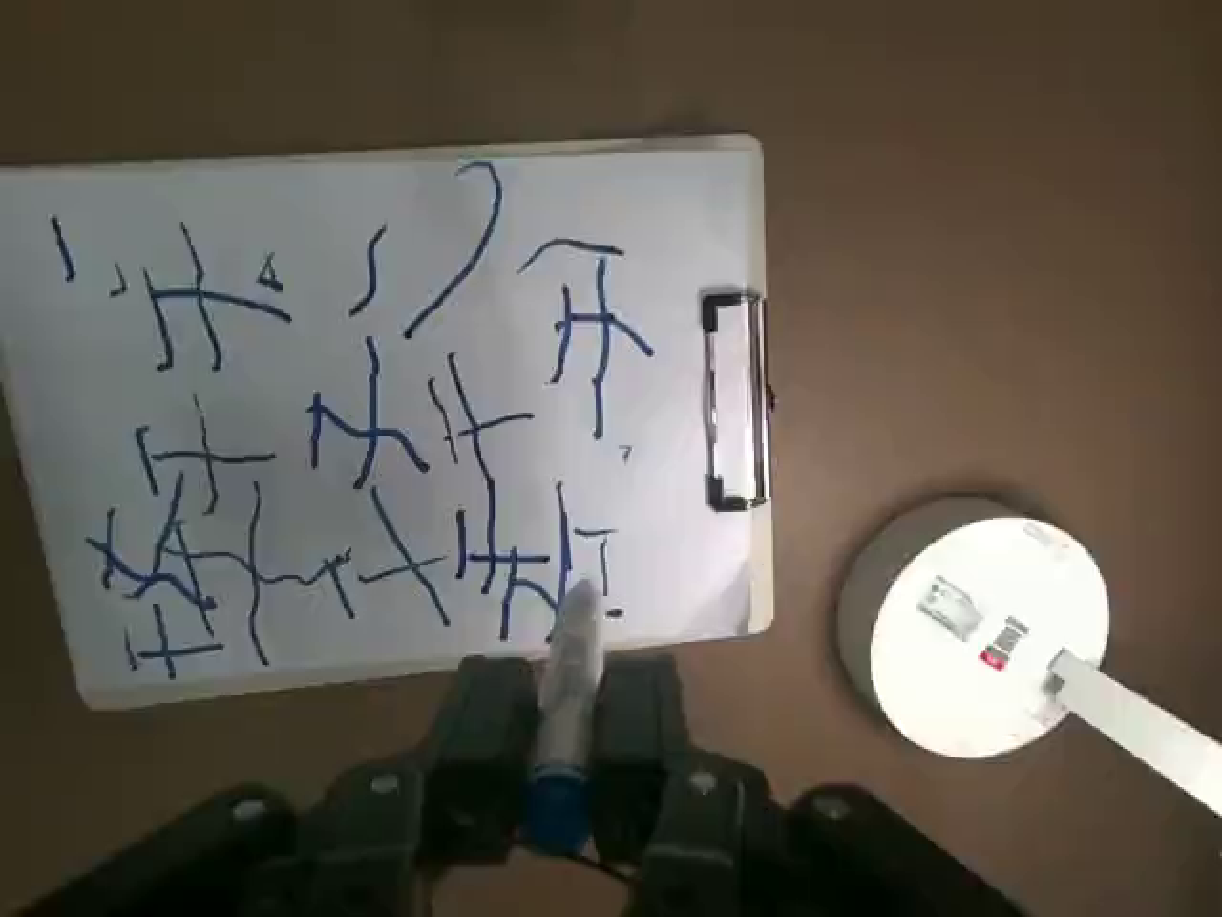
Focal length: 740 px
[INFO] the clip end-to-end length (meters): 0.097
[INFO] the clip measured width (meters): 0.030
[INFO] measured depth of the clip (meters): 0.322
